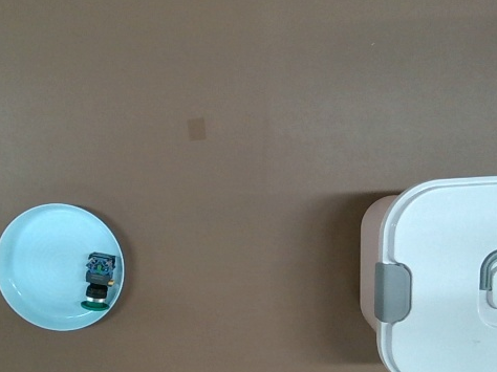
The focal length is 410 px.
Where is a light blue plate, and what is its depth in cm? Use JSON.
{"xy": [46, 244], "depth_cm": 58.7}
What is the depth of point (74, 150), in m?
0.570
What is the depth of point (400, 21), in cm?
54.0
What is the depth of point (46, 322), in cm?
59.1
